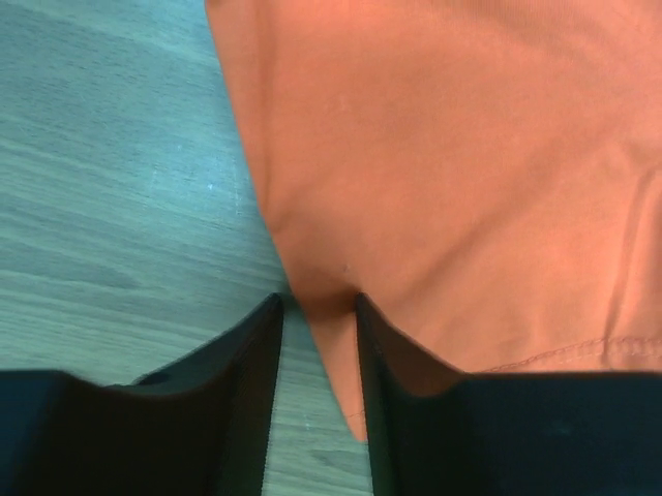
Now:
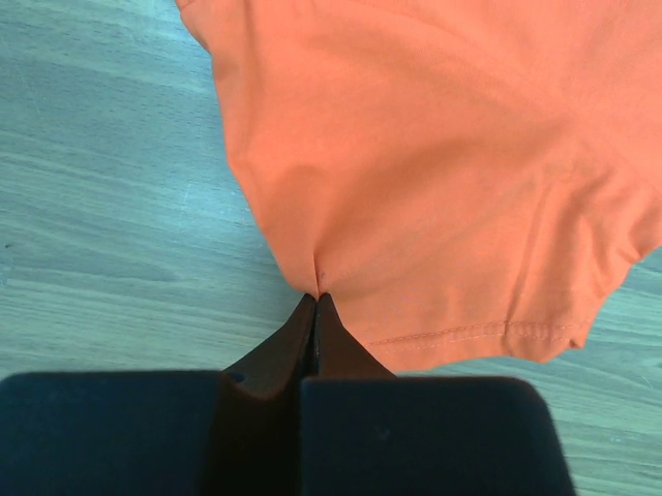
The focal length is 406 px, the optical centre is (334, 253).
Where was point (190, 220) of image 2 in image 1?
[156, 216]
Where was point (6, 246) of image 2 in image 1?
out of view
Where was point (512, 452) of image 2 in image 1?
on the gripper
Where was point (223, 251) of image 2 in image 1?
[197, 256]
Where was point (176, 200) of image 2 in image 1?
[138, 191]
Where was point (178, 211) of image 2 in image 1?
[140, 204]
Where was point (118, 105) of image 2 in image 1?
[60, 61]
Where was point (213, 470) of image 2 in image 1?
on the gripper
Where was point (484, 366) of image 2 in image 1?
hidden
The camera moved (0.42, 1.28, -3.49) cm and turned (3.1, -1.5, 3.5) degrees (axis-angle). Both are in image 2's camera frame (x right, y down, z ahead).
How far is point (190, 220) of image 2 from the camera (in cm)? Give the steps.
In image 1: (156, 216)
Lens distortion: small
Without the rotation = (156, 216) rotated by (-3.1, 1.5, -3.5) degrees = (168, 249)
Parallax in y = 249 - 220 = 29 px
Pixels from centre = 249 - 253 = -4 px
Depth = (focal length * move down - pixels from centre * move ahead) / parallax = (406 * 1.28 - (-4) * (-3.49)) / 29 = (519.68 - 13.96) / 29 = 505.72 / 29 = 17.4 cm
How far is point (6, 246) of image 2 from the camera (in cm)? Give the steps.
In image 1: out of view, so can't triangulate
Estimated depth ≈ 17.8 cm
